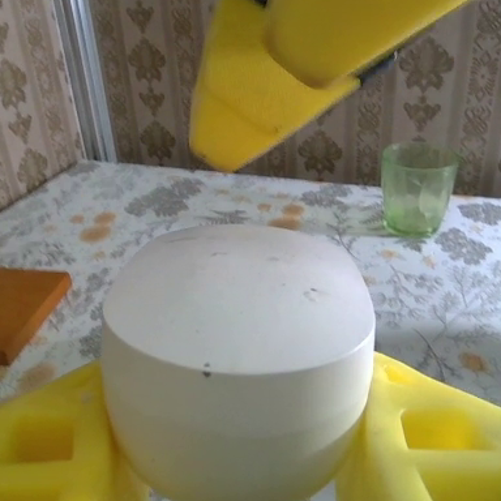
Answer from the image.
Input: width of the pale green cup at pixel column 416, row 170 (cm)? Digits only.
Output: 7.5
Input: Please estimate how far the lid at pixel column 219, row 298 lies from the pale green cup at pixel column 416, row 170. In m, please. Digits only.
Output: 0.513
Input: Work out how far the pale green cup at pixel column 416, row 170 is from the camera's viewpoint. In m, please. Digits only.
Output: 0.539
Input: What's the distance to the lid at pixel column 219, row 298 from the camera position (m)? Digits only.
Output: 0.068
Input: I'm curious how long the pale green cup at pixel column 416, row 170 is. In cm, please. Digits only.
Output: 11.2
